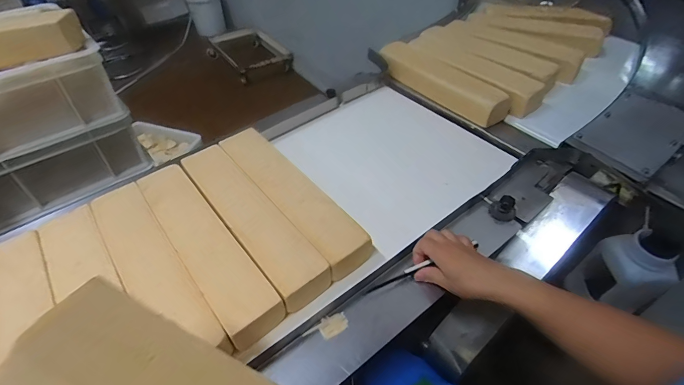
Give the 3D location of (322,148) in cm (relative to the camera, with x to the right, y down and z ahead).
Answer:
(-6.0, -13.4, 111.1)

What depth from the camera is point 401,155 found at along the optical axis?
3.301 feet

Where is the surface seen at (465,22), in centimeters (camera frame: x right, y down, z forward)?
(36.7, -50.3, 108.5)

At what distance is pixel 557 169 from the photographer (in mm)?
696

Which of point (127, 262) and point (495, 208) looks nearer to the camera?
point (127, 262)

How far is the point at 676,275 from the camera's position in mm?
632

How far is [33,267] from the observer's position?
51.7 centimetres

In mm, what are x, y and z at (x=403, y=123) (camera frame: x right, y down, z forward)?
(159, -179, 950)

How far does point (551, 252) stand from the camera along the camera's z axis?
2.072 ft

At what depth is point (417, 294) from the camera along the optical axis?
0.525 m

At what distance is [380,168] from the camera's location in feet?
3.534

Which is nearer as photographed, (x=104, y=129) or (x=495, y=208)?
(x=495, y=208)

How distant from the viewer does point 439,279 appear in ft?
1.666

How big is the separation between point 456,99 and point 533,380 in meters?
0.883

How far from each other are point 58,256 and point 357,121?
0.730 metres

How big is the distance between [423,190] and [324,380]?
0.666m

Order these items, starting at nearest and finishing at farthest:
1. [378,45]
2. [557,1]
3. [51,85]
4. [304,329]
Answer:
[304,329] < [51,85] < [557,1] < [378,45]

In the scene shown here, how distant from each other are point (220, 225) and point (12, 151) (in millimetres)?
456

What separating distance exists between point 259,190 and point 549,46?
958mm

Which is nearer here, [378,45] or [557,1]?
[557,1]

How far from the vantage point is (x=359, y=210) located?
115.4 centimetres

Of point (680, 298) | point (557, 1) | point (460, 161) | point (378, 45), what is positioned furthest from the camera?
point (378, 45)

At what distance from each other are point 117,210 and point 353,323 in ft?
1.372
